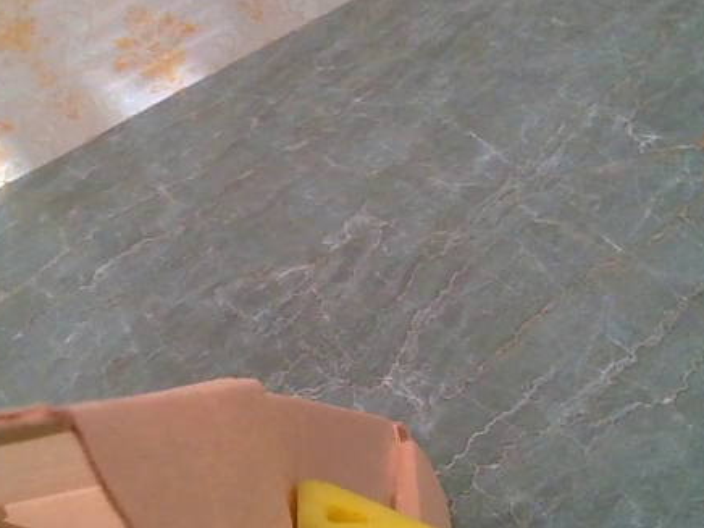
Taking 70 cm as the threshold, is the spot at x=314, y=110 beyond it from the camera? no
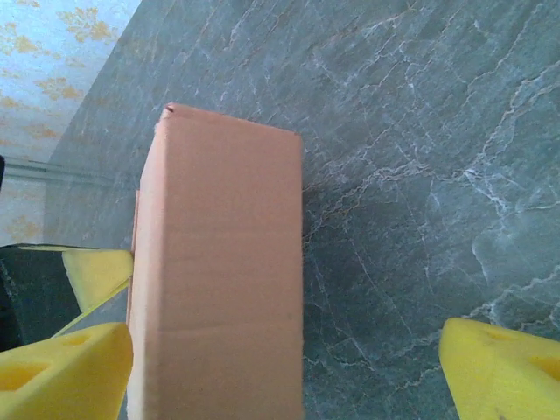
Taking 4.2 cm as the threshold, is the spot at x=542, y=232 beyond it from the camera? yes
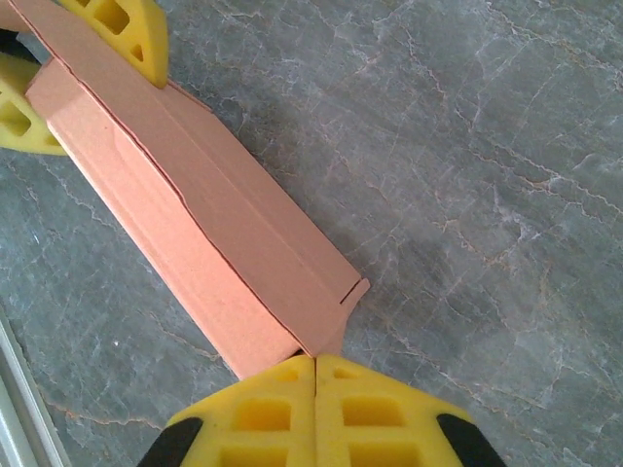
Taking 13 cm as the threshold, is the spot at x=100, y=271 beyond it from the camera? yes
